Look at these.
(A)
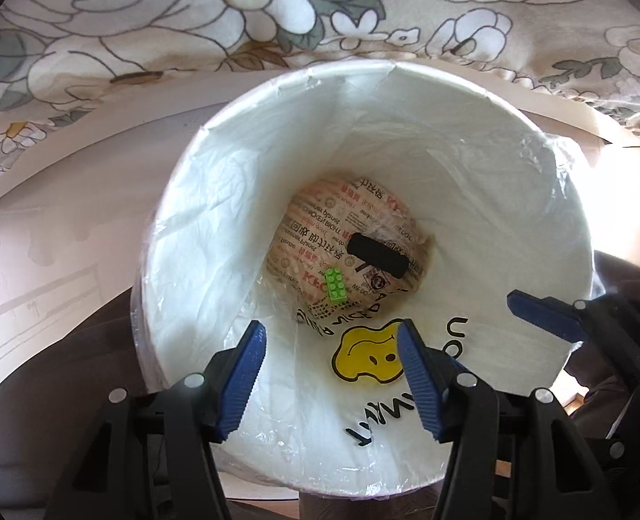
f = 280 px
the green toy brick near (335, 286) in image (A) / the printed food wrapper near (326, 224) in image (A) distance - 85 millimeters.
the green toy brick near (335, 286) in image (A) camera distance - 380 millimeters.
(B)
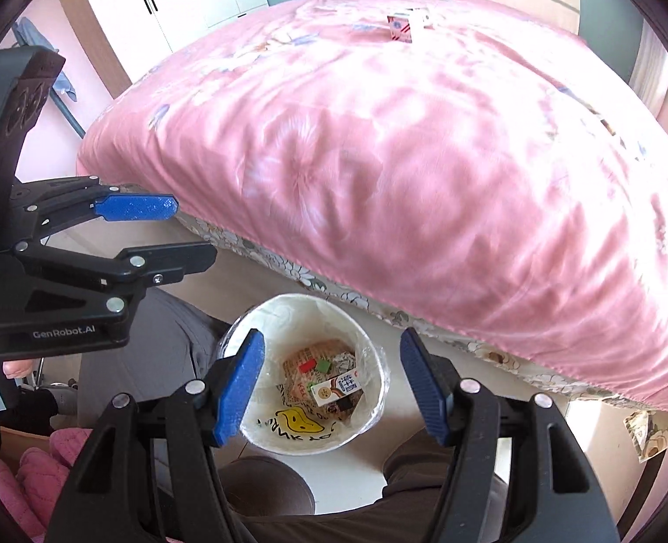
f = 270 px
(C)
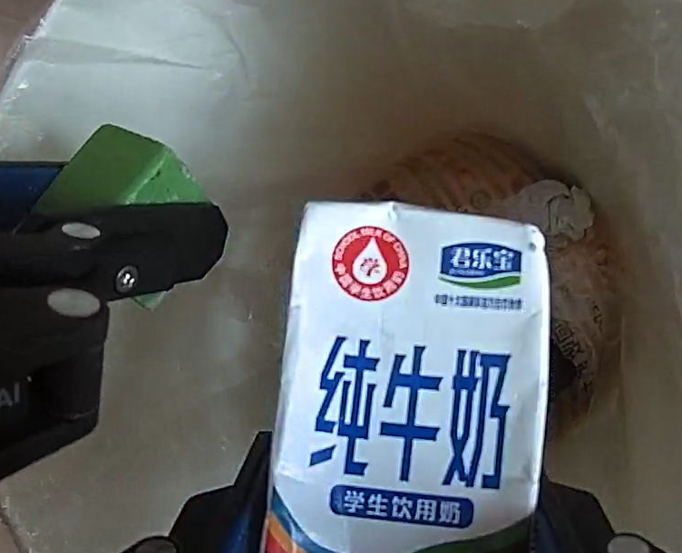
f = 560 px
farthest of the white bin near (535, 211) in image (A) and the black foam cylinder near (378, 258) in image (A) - The black foam cylinder.
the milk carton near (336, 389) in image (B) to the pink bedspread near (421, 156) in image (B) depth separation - 347 millimeters.
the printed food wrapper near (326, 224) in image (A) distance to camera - 368 millimeters.
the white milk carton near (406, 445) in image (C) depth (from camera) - 90 millimeters.
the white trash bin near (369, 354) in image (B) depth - 353 millimeters.
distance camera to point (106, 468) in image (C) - 186 millimeters.
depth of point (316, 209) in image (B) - 236 millimeters.
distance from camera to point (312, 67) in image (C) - 216 millimeters.
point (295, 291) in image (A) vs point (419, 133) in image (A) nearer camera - Point (419, 133) in image (A).
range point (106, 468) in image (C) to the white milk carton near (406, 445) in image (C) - 145 millimeters.
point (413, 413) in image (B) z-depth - 551 millimeters.
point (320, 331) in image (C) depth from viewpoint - 98 millimeters.
